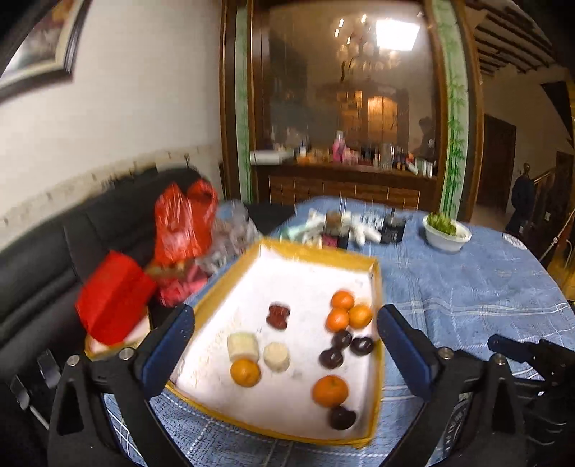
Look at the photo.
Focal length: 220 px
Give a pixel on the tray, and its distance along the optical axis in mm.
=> 201,305, 266 mm
